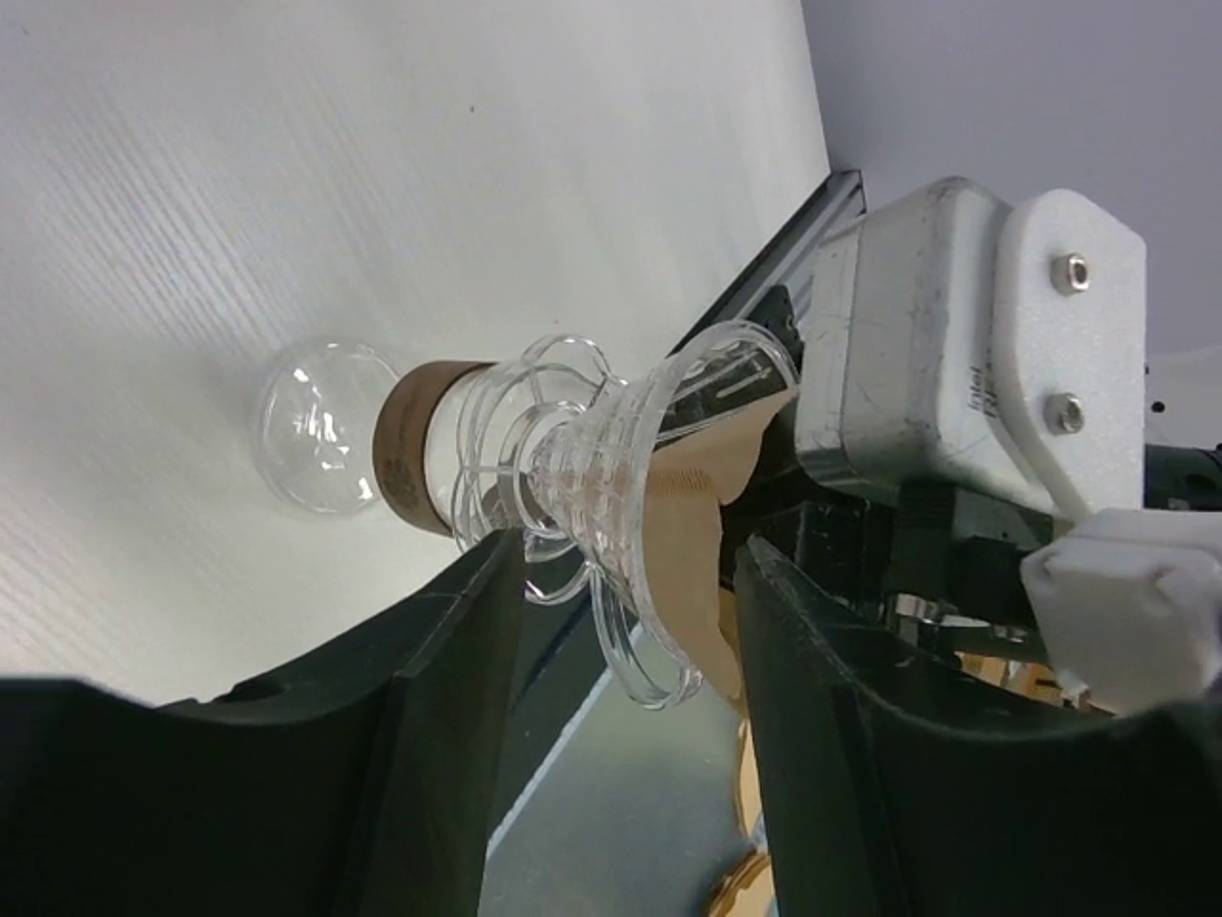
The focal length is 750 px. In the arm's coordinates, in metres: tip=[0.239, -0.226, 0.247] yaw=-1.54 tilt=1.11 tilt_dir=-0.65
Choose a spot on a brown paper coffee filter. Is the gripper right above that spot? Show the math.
Brown paper coffee filter: pixel (692, 526)
Going straight down, the gripper lands at: (625, 555)
Gap right in the picture ≈ 0.037 m
Gap up in the picture ≈ -0.001 m
Picture right, in the arm's axes = (cos(yaw), sin(yaw)) = (cos(-1.54), sin(-1.54)) = (0.031, -1.000)
Picture up, in the arm's axes = (-sin(yaw), cos(yaw)) = (1.000, 0.031)
Move = gap right · picture right + gap up · picture up = 0.037 · (0.031, -1.000) + (-0.001) · (1.000, 0.031) = (0.000, -0.037) m
New position = tip + move = (0.239, -0.226) + (0.000, -0.037) = (0.239, -0.263) m
Distance to move = √(0.000² + (-0.037)²) = 0.037 m
Lined up (within 0.02 m)? 0.037 ≥ 0.02, so no
